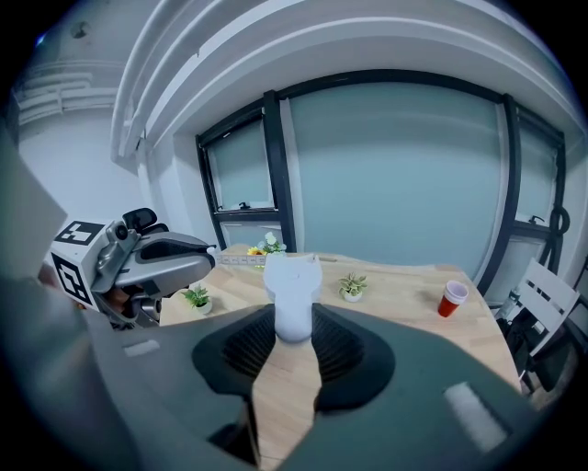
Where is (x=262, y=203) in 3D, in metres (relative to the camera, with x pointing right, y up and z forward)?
(-0.272, 0.274, 1.154)

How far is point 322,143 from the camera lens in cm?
78.8

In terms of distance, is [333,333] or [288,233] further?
[288,233]

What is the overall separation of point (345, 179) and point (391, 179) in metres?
0.286

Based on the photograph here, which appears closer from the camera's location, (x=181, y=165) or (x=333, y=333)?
(x=333, y=333)

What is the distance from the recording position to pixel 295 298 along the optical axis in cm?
10.9

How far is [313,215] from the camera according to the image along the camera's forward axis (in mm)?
1017

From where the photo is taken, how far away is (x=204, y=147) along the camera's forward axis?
3.619 feet

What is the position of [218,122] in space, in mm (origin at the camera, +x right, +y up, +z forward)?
(-663, 989, 919)

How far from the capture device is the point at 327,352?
0.247 ft

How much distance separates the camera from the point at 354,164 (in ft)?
2.497

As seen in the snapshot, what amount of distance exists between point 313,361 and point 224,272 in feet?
1.887

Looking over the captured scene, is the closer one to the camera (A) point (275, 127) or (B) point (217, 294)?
(B) point (217, 294)

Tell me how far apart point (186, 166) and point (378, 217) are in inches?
66.50

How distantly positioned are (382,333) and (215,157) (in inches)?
63.66

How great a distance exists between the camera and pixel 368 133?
649 mm

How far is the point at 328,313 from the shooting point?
0.089m

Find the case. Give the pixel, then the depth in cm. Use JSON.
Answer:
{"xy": [292, 295], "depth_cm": 11.1}
